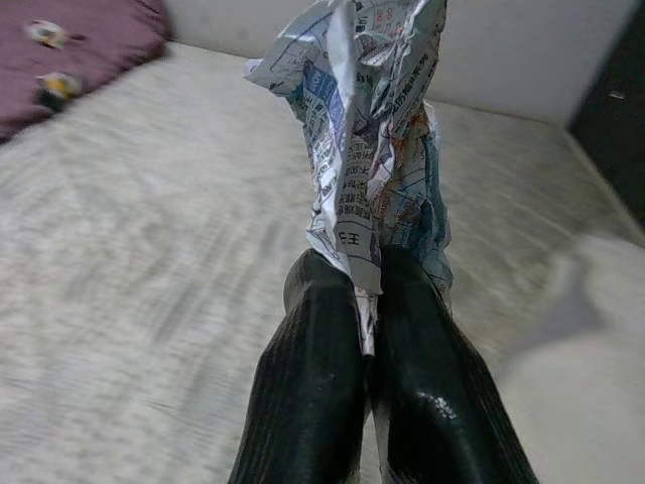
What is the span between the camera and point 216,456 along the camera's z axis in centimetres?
39.1

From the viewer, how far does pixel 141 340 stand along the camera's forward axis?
0.474 m

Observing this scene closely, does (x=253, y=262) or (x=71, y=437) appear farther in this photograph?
(x=253, y=262)

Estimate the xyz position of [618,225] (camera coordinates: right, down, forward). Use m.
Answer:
(0.617, -0.028, 0.842)

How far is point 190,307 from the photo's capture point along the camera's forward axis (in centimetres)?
52.1

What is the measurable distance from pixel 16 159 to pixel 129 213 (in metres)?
0.258

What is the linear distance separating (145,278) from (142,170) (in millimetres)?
275

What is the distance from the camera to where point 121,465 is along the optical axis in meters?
0.374

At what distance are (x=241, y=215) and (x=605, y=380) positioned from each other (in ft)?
1.720

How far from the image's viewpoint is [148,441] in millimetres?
393

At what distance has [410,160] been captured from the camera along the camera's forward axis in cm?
9.9

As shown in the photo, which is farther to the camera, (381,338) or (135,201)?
(135,201)

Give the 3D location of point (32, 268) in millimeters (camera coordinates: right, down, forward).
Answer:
(-374, 39, 534)

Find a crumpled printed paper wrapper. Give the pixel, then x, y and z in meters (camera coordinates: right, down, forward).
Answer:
[367, 130], at (0.009, -0.020, 0.077)

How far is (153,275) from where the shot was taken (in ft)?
1.810

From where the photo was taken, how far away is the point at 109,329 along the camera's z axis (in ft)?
1.572

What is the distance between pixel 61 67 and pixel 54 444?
2.868 feet

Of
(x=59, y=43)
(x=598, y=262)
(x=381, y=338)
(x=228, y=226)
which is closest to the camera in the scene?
(x=381, y=338)
